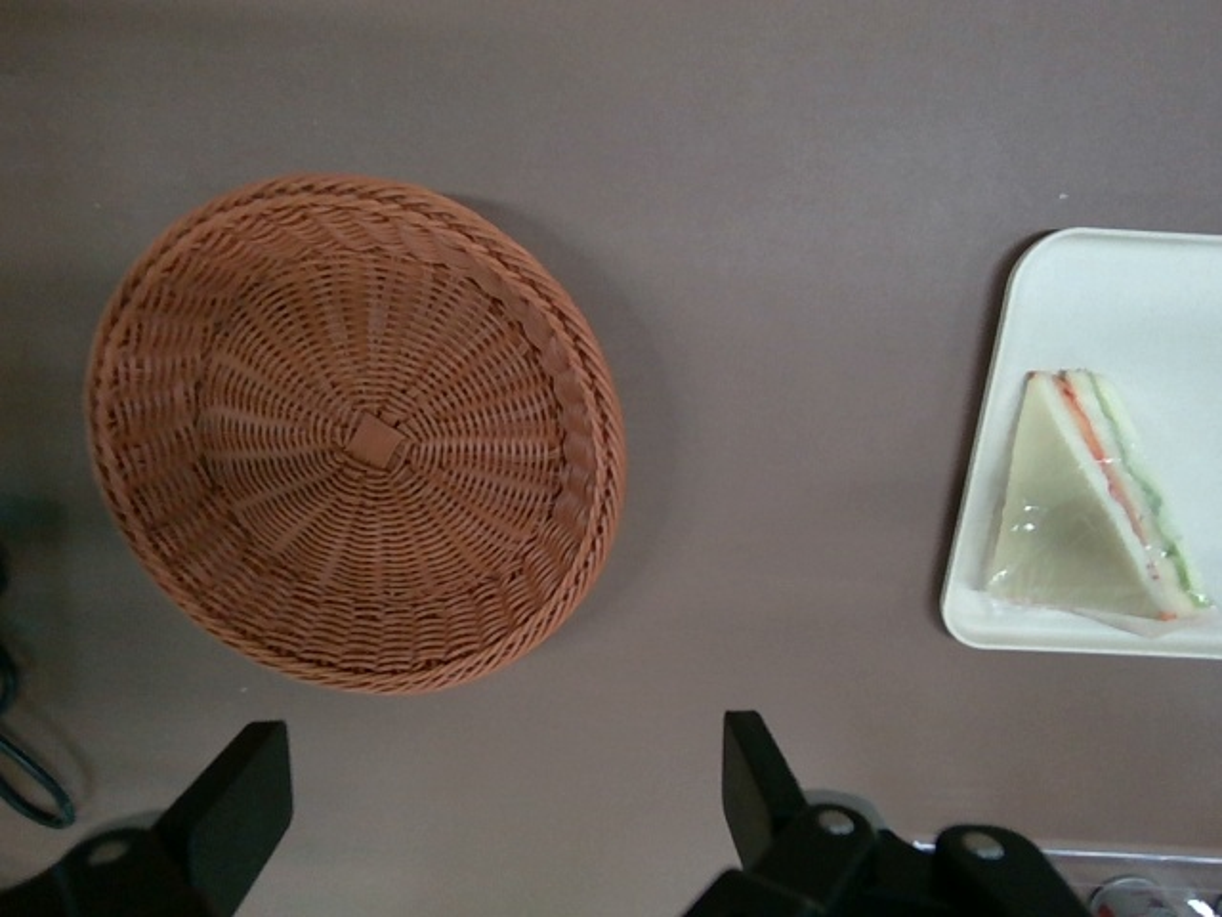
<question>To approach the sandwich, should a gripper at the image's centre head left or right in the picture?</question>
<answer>Right</answer>
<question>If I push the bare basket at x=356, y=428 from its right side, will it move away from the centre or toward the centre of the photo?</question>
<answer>Away from the centre</answer>
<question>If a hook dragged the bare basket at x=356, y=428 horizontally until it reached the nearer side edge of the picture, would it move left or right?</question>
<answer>Left</answer>
